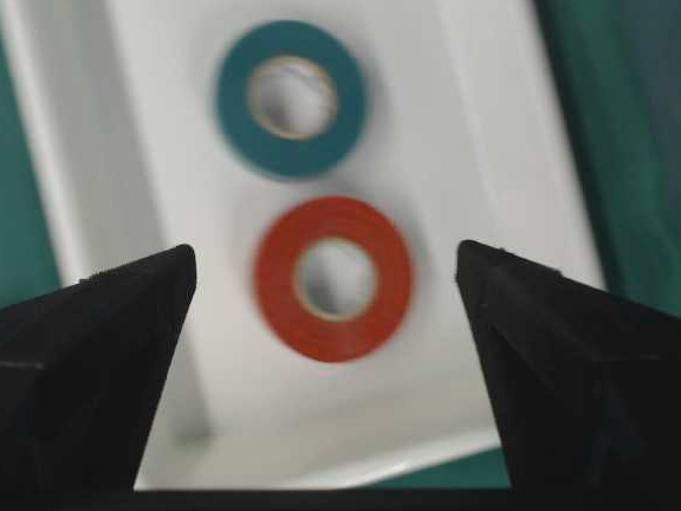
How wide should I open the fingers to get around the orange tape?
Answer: About 72 mm
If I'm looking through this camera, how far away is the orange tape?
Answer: About 339 mm
